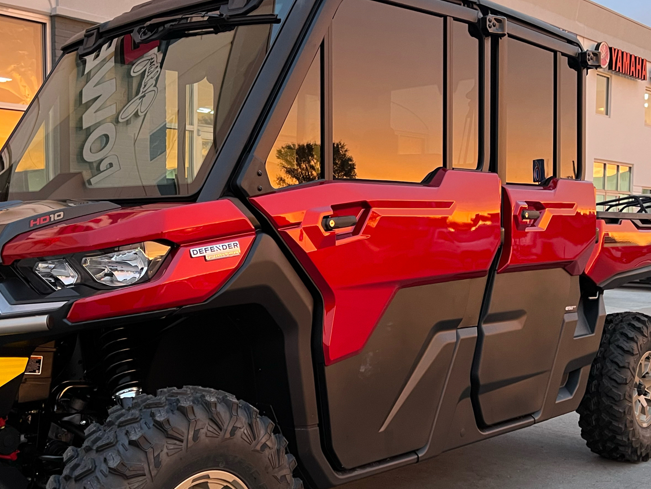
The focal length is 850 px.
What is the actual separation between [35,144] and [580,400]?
3.19 meters

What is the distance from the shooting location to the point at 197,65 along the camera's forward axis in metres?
3.22

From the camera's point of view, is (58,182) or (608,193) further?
(608,193)

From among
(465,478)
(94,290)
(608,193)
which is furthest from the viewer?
(608,193)

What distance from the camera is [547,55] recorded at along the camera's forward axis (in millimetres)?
4486

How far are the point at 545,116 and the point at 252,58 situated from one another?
195 cm

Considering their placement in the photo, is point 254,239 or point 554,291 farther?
point 554,291

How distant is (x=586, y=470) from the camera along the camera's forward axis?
512cm

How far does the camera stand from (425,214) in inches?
137

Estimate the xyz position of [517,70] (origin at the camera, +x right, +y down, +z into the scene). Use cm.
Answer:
(92, -83, 422)

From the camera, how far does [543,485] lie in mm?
4823

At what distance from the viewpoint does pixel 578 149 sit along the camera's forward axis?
477 centimetres

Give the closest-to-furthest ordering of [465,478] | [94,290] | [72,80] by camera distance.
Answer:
[94,290] → [72,80] → [465,478]

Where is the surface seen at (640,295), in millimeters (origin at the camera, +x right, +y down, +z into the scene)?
(6644, 1099, 18350)

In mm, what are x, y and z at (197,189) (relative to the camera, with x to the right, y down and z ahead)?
(-432, -185, 2859)

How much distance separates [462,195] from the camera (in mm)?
3702

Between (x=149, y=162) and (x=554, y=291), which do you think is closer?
(x=149, y=162)

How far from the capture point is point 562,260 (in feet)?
14.3

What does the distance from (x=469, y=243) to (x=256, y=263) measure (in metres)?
1.18

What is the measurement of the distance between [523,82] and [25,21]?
7.74 m

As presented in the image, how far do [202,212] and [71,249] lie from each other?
438 mm

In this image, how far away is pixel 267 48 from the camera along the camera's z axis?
3.07 m

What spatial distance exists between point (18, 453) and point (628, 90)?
28.9 meters
